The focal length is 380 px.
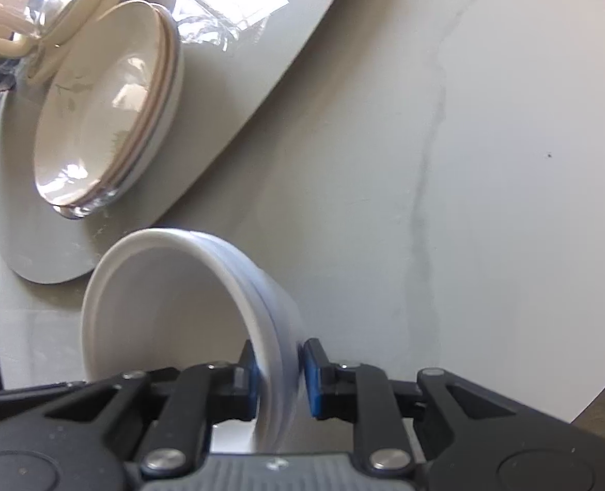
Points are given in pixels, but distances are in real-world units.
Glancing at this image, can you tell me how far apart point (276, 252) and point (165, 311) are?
3.12 inches

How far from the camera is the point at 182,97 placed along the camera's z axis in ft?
0.854

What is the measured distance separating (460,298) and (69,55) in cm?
36.5

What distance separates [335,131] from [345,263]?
0.079 metres

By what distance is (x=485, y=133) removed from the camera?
7.23 inches

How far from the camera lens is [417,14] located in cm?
20.6

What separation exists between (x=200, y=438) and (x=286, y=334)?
6.6cm

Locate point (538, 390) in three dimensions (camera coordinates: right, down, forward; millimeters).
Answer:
(116, 68, 150)

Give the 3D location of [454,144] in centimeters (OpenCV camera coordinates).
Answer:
(8.2, -5.4, 19.0)

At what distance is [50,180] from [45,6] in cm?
26.1

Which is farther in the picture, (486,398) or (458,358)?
(458,358)

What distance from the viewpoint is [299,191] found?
22.8 cm

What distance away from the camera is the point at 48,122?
281mm

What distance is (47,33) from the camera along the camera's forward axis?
304 millimetres

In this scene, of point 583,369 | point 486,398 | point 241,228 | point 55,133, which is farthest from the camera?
point 55,133

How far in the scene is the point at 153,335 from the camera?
0.581 ft

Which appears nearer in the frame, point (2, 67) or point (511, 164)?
point (511, 164)

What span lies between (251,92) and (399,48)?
9.8cm

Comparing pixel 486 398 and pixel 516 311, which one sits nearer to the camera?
pixel 486 398

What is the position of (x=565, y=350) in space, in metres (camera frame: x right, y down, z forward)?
(0.128, 0.049, 0.148)

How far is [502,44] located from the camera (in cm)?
18.2

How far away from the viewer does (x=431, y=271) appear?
0.186 m

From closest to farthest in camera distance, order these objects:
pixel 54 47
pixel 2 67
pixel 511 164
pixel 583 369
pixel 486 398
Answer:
pixel 486 398 → pixel 583 369 → pixel 511 164 → pixel 54 47 → pixel 2 67
